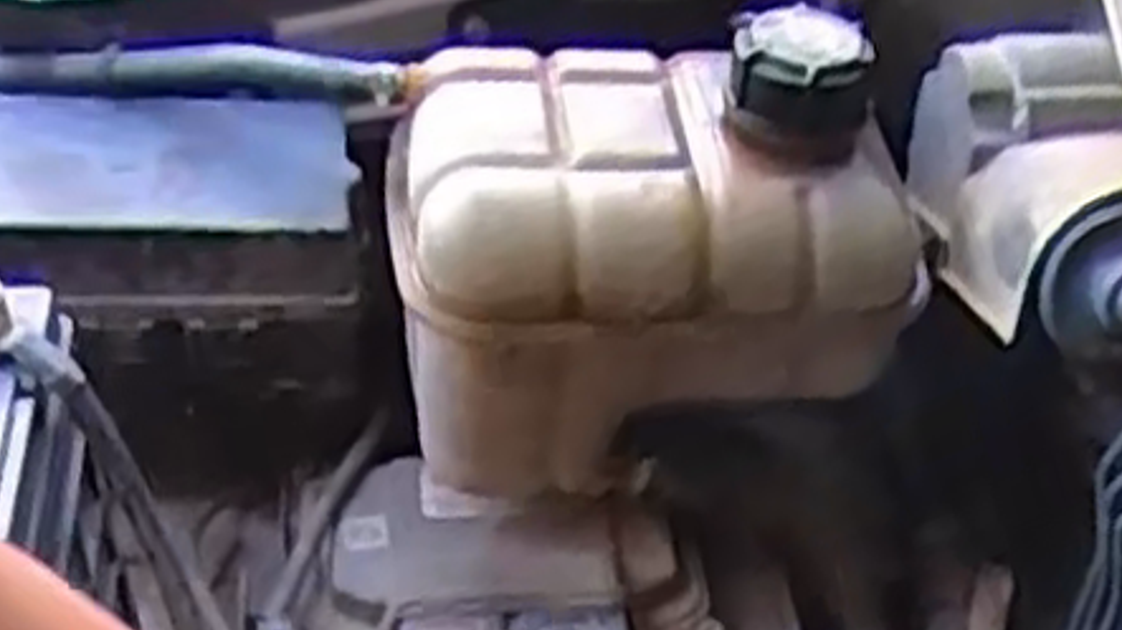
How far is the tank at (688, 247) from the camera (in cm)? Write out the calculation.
Endpoints: (392, 268), (926, 268)
Actual size ≈ 20.7 cm
Size in the image = 926 − 392 = 534 px
Focal length ≈ 1730 px
Depth = focal length × actual size / size in the image = 1730 × 20.7 / 534 = 67.1 cm
